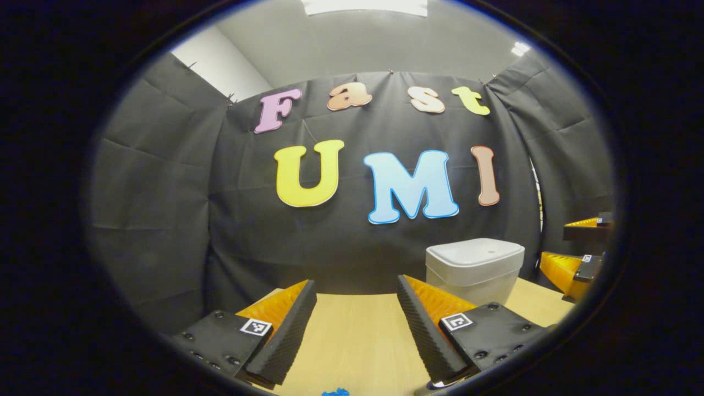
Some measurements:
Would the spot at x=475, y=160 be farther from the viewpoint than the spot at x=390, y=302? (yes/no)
Yes
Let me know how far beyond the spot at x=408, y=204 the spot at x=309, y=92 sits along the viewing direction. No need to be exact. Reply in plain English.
From the camera, the spot at x=309, y=92 is more distant than the spot at x=408, y=204 by 11 centimeters.
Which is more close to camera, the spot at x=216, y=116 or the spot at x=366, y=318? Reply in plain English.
The spot at x=216, y=116 and the spot at x=366, y=318 differ in depth, and the closer of them is the spot at x=366, y=318.
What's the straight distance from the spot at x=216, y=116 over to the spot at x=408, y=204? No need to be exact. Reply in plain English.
The spot at x=216, y=116 and the spot at x=408, y=204 sit about 136 centimeters from each other.
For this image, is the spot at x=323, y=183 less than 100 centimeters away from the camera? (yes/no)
Yes
